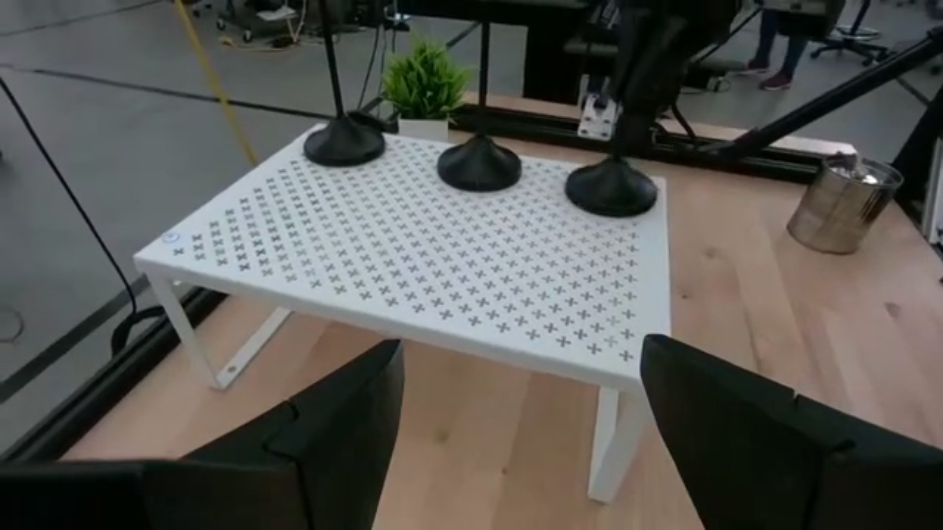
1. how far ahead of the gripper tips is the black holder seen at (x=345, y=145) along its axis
30.3 cm
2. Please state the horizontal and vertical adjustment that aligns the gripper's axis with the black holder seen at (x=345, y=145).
left by 11.7 cm / up by 1.9 cm
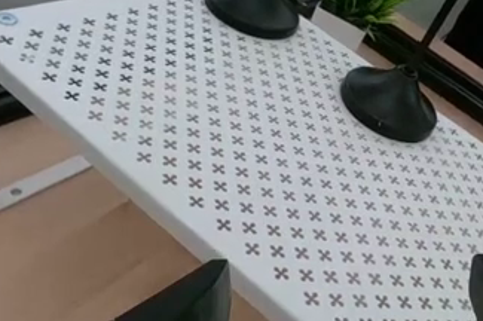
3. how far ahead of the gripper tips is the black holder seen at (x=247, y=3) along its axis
24.9 cm
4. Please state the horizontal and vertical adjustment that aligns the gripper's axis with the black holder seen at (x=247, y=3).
left by 4.8 cm / up by 6.2 cm
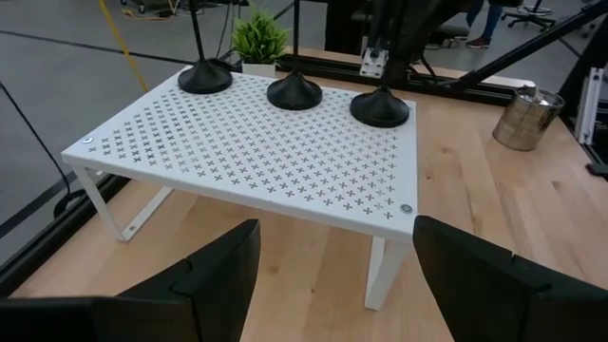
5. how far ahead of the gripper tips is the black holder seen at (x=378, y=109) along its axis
24.9 cm
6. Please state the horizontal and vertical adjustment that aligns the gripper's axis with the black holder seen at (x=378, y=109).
right by 6.9 cm / up by 0.6 cm
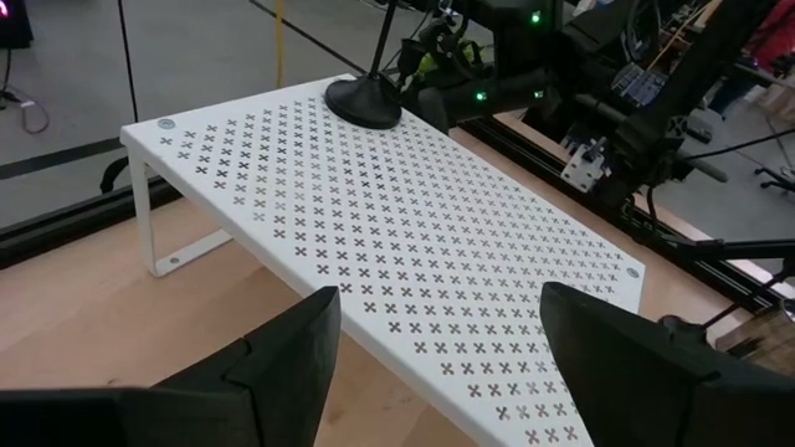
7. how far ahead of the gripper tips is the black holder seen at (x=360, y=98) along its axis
25.2 cm
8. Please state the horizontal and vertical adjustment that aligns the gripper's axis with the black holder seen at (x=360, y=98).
left by 4.4 cm / up by 4.2 cm
